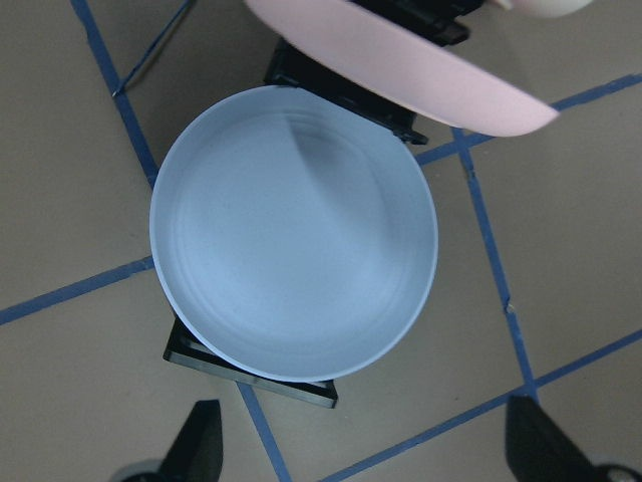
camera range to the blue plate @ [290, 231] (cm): 34.5
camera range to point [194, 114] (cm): 33.9
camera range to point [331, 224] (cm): 35.2
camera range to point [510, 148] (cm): 37.5
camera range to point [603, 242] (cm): 41.3
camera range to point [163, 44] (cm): 33.3
